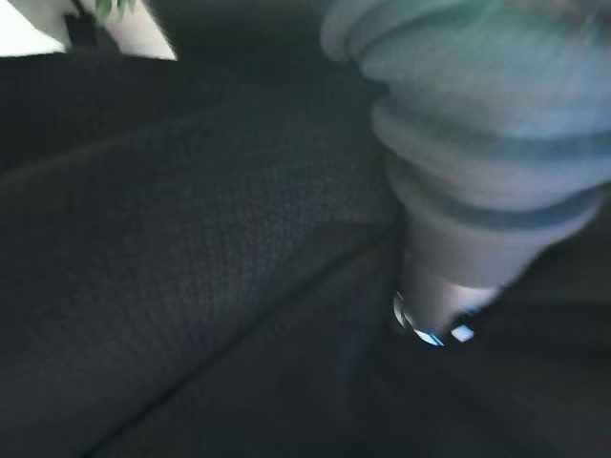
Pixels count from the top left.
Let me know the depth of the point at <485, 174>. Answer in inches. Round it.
Depth: 3 inches.
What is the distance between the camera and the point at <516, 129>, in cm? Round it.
8 centimeters.
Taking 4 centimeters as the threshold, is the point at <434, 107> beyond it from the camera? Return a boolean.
True
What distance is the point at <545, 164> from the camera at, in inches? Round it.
That's 3 inches.
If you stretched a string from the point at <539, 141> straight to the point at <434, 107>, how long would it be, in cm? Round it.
Somewhere around 3 centimeters.
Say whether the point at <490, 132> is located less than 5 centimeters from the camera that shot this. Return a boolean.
False
